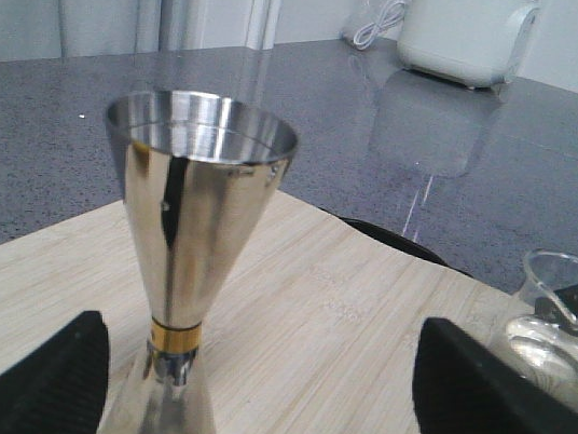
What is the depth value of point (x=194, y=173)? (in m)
Around 0.109 m
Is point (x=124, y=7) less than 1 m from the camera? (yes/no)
Yes
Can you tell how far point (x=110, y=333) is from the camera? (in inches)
Around 8.7 in
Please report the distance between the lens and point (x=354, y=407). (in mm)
Around 214 mm
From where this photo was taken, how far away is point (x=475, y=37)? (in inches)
Around 35.2 in
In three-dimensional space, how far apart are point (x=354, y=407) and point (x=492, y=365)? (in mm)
Around 129 mm
